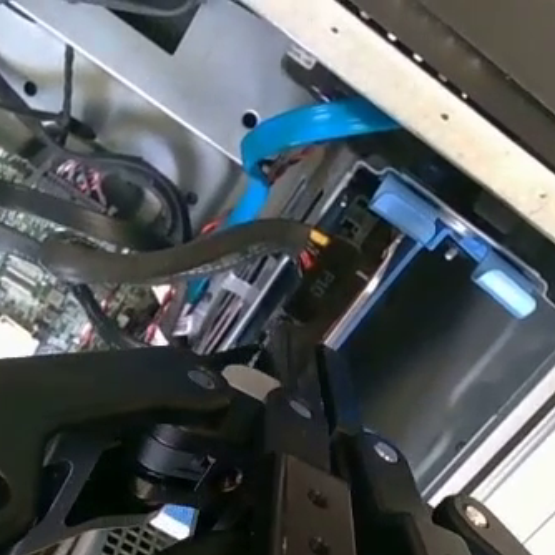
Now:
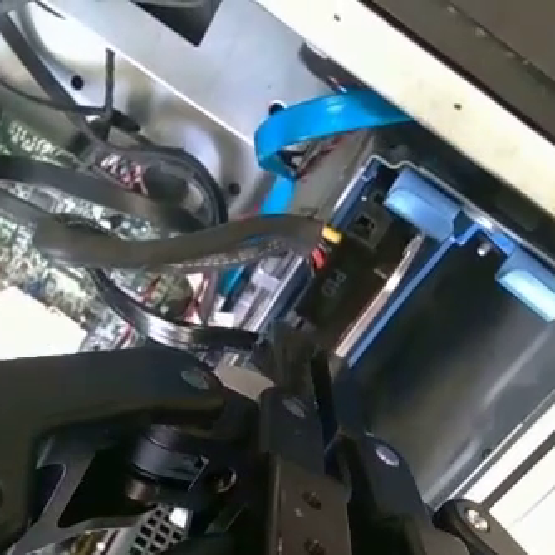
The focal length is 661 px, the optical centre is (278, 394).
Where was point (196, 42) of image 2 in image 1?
[171, 51]
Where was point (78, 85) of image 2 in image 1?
[31, 91]
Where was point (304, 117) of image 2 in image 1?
[294, 124]
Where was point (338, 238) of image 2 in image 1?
[326, 241]
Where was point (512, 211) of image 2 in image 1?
[489, 215]
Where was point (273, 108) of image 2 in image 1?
[247, 117]
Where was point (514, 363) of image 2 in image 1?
[479, 361]
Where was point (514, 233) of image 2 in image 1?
[487, 236]
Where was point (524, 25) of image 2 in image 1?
[506, 44]
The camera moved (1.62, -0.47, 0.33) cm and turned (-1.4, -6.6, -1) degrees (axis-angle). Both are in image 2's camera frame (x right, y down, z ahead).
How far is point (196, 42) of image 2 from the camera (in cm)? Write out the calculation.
Match in image 1: (171, 51)
Lens distortion: small
Corrected for the turn = (171, 51) rotated by (1.4, 6.6, 1) degrees = (253, 33)
Parallax in x = 253 - 196 = 57 px
Pixels from centre = 253 - 278 = -25 px
Depth = (focal length * move right - pixels from centre * move ahead) / parallax = (661 * 1.62 - (-25) * 0.33) / 57 = (1070.82 - (-8.25)) / 57 = 1079.07 / 57 = 18.9 cm
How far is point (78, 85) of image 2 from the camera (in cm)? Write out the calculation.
Match in image 1: (31, 91)
Lens distortion: small
Corrected for the turn = (31, 91) rotated by (1.4, 6.6, 1) degrees = (118, 79)
Parallax in x = 118 - 78 = 40 px
Pixels from centre = 118 - 278 = -160 px
Depth = (focal length * move right - pixels from centre * move ahead) / parallax = (661 * 1.62 - (-160) * 0.33) / 40 = (1070.82 - (-52.8)) / 40 = 1123.62 / 40 = 28.1 cm
